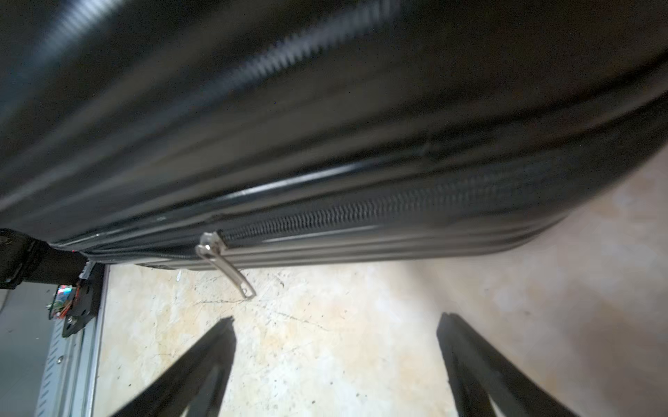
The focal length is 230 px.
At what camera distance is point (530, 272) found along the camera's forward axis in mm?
142

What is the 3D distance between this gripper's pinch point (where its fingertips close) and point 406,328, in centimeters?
8.6

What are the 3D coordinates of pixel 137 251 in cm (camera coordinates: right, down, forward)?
(-12.2, 2.6, 14.5)

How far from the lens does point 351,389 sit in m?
0.162

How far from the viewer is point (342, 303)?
188 mm

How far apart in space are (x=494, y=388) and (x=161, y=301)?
35.3 centimetres

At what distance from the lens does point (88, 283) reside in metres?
0.379

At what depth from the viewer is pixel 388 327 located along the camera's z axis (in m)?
0.166

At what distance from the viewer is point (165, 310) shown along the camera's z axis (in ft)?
0.930

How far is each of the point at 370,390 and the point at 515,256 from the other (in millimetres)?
125

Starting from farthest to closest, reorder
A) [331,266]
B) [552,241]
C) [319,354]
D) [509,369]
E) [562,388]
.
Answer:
1. [331,266]
2. [319,354]
3. [552,241]
4. [562,388]
5. [509,369]

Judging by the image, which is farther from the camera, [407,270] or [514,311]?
[407,270]

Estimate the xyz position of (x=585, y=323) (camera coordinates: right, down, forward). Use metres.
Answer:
(0.133, 0.058, 0.124)

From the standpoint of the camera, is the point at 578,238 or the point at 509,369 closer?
the point at 509,369

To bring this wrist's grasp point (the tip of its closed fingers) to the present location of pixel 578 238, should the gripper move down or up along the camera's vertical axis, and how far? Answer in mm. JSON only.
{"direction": "up", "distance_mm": 33}

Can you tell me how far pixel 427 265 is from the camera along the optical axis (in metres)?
0.170

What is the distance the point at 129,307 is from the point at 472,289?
0.414 m

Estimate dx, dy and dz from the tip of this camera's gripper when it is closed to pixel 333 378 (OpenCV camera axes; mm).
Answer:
(-1, 66, 75)

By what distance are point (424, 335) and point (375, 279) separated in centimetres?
4.7

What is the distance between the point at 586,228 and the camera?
138 millimetres

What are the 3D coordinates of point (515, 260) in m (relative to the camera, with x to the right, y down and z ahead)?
(0.114, 0.032, 0.147)

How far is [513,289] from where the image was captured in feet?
0.467

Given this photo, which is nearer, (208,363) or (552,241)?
(208,363)

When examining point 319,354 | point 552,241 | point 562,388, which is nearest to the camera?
point 562,388

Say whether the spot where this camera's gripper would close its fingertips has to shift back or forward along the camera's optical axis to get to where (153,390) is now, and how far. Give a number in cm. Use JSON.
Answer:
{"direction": "back", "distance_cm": 3.0}

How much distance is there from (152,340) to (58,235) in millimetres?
191

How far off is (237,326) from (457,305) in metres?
0.195
